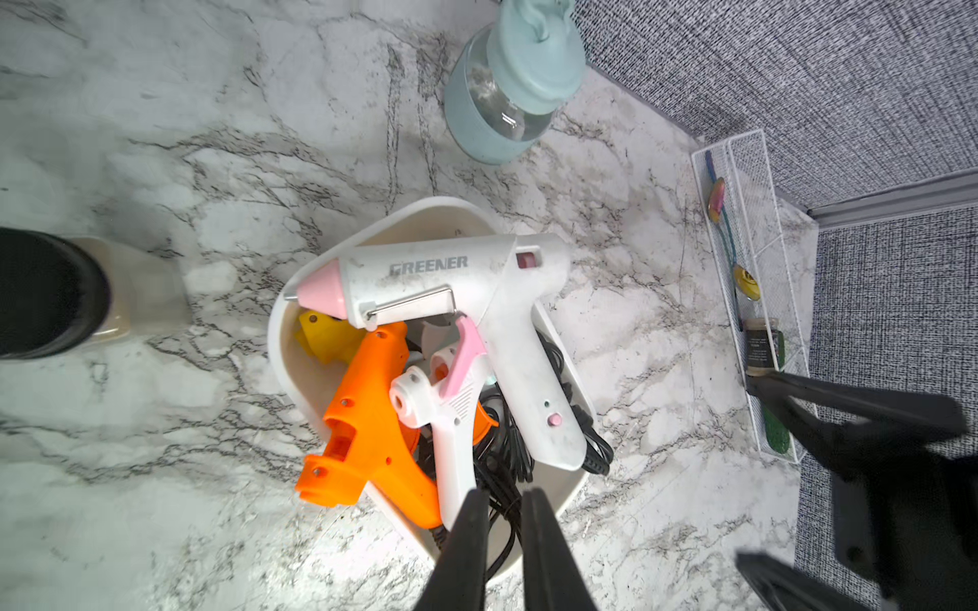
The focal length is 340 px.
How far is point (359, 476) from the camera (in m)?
0.174
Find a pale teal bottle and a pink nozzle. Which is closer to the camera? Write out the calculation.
Pale teal bottle: pixel (517, 73), depth ≈ 21.1 cm
Pink nozzle: pixel (321, 289), depth ≈ 17.3 cm
Comparison: 17.3 < 21.1
Closer to the camera: pink nozzle
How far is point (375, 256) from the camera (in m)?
0.177
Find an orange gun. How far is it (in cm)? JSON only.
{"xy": [368, 454], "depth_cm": 18.0}
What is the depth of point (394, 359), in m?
0.203
